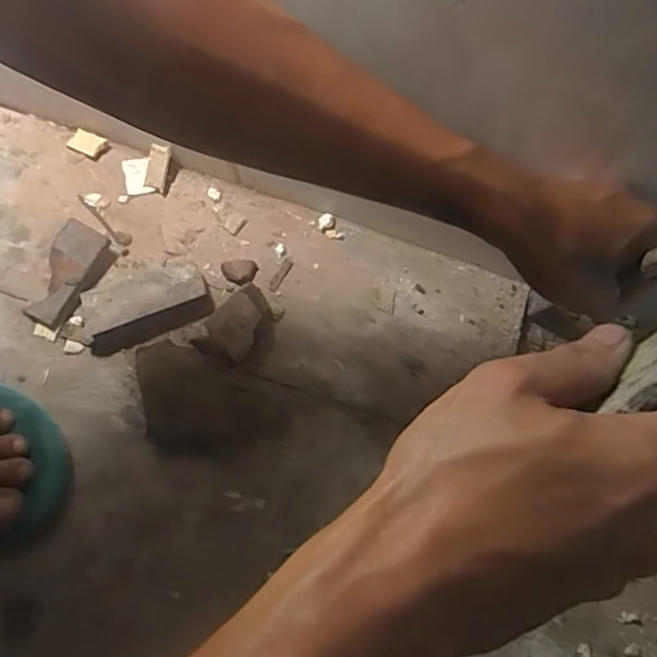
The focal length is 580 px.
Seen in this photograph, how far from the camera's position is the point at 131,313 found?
16.58 inches

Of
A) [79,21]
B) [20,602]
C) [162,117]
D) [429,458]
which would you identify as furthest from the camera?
[20,602]

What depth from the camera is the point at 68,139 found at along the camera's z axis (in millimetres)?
507

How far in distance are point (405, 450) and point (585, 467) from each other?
0.053 m

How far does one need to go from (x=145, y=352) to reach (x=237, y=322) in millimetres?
70

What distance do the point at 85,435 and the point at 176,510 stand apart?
0.085m

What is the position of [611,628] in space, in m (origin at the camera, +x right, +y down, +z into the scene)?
(0.180, 0.191, 0.370)

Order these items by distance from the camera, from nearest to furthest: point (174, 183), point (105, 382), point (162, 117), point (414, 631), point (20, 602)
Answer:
point (414, 631) < point (162, 117) < point (20, 602) < point (105, 382) < point (174, 183)

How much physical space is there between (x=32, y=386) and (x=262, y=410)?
16.7cm

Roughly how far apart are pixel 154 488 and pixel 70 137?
315mm

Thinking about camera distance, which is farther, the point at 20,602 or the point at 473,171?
the point at 20,602

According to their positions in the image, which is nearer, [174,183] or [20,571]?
[20,571]

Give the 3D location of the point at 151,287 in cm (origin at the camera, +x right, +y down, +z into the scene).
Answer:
(-13.1, -3.0, 43.1)

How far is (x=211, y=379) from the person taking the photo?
0.412 meters

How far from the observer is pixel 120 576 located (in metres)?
0.372

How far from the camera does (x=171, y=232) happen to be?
0.472 meters

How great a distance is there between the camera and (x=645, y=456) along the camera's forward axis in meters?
0.171

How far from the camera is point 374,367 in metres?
0.435

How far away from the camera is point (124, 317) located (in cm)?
42.0

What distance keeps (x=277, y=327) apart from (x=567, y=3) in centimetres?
27.5

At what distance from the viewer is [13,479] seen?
0.375 metres

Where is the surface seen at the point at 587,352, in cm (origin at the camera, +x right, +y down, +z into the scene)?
(9.1, 0.9, 20.5)

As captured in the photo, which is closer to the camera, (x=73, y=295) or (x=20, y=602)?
(x=20, y=602)
